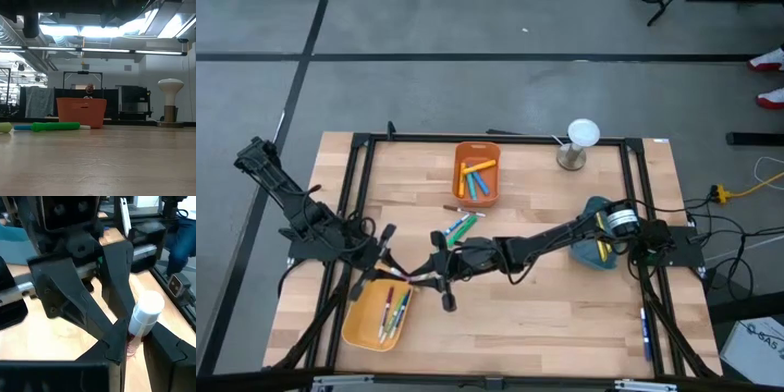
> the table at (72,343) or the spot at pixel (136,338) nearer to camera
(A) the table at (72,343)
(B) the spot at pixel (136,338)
B
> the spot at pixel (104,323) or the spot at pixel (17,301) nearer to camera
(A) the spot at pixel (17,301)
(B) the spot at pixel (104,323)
B
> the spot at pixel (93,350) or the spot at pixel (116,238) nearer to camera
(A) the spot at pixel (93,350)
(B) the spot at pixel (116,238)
A
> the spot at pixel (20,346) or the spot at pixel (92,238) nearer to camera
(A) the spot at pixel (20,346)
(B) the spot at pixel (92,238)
B
